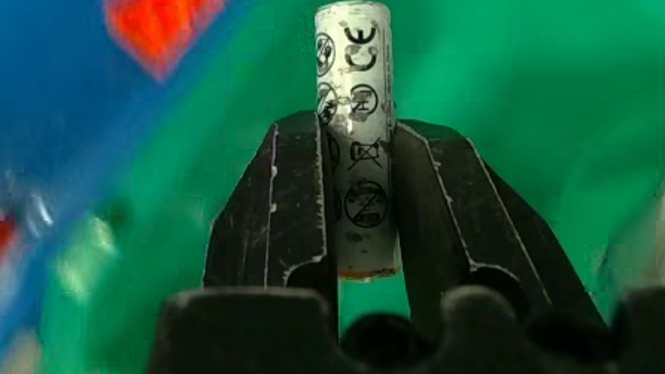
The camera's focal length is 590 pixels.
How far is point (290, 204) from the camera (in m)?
0.07
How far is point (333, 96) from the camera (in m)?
0.10
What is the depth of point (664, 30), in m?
0.14
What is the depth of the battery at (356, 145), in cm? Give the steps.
Actual span ≈ 4.7 cm
Opposite edges: (352, 0), (360, 279)
Apparent span = √((360 − 352)² + (279 − 0)²) = 279 px
Depth = focal length × actual span ÷ apparent span = 590 × 4.7 ÷ 279 = 9.9 cm
